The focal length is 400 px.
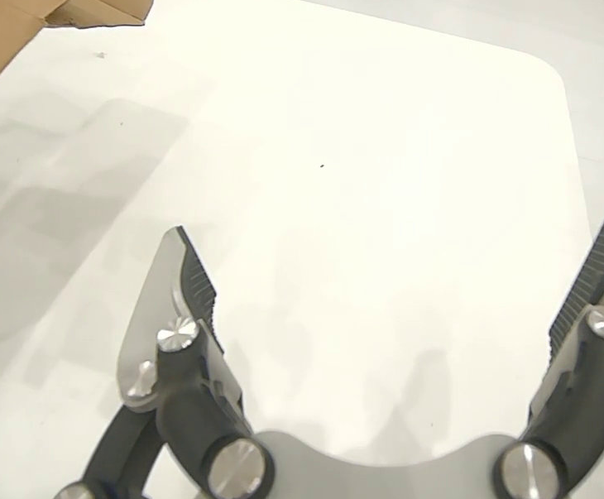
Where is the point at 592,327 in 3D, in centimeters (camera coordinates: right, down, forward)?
(5.4, 1.5, 6.6)

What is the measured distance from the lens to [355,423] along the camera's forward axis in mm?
234

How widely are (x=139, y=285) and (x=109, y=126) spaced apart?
0.159 meters

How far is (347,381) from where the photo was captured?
24.6 cm

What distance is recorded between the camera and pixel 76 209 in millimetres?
311

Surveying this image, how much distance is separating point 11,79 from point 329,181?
12.44 inches

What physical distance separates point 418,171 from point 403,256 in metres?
0.088

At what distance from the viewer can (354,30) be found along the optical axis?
0.441m

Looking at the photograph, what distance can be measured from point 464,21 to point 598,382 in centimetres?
219.9

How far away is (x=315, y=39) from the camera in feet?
1.407

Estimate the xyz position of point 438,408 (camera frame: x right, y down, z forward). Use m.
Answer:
(0.083, 0.095, 0.235)

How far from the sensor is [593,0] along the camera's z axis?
6.236 feet

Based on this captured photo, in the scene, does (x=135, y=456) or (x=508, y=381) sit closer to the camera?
(x=135, y=456)

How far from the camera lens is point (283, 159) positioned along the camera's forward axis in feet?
1.106

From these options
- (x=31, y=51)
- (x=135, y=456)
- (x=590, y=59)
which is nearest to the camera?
(x=135, y=456)

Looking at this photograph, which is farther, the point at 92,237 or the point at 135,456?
the point at 92,237

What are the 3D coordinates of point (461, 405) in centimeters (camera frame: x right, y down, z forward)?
(9.8, 9.5, 23.5)

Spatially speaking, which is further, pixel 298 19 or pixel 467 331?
pixel 298 19

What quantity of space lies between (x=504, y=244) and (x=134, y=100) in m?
0.347

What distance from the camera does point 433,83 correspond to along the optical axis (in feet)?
1.288

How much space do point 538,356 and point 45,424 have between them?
294mm

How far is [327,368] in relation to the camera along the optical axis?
250mm

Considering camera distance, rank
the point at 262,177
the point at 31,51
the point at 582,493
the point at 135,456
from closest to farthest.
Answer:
1. the point at 135,456
2. the point at 582,493
3. the point at 262,177
4. the point at 31,51
